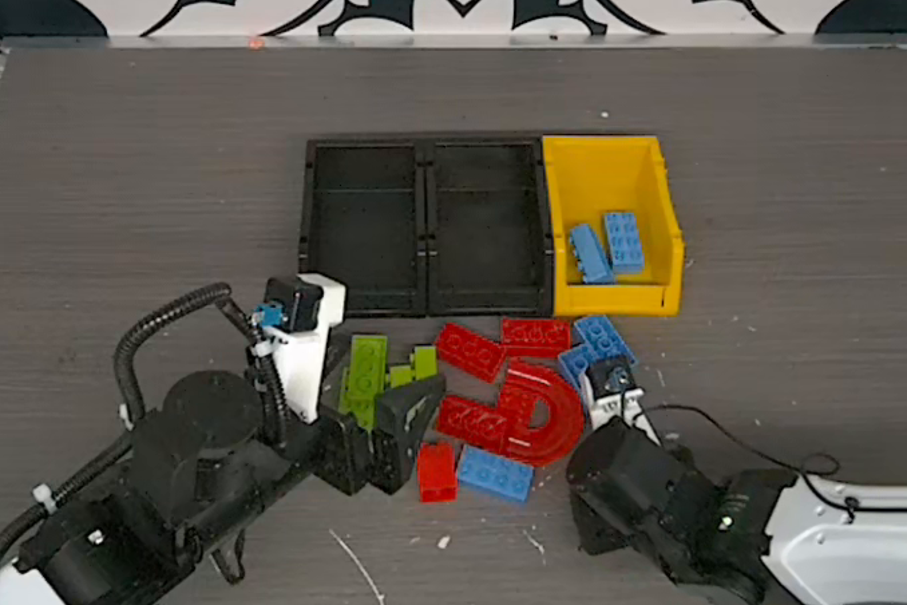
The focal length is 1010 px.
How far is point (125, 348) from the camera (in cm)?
53.1
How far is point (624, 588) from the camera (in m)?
0.84
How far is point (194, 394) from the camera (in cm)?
58.8
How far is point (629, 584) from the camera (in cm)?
85.1
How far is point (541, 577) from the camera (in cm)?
85.5
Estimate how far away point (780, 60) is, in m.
1.28
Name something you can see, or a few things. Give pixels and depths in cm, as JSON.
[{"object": "red lego brick", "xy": [459, 347], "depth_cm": 95.7}]
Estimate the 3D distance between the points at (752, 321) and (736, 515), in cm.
38.7
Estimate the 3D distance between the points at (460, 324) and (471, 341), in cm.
2.8
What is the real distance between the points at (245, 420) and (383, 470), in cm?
13.7
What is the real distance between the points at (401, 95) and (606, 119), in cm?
25.0
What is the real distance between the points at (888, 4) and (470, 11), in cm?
51.4
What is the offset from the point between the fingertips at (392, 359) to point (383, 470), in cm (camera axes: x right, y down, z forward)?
-0.4, 5.7, -8.4
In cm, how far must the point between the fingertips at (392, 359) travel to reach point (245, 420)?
19.9
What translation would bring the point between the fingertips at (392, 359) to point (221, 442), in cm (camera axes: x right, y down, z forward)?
-9.0, 0.6, -19.5
